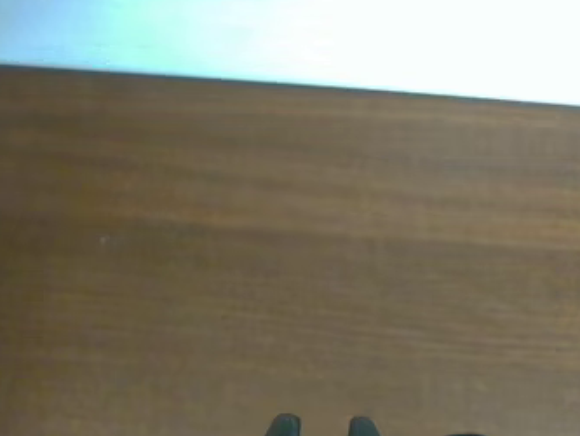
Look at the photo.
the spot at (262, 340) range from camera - 48.3 cm.
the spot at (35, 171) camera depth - 55.4 cm.
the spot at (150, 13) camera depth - 50.1 cm.
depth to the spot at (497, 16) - 44.6 cm.
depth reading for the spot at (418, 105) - 55.3 cm.
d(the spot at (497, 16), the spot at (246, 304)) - 31.4 cm.
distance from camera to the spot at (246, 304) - 49.5 cm.
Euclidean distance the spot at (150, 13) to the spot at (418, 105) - 25.8 cm.
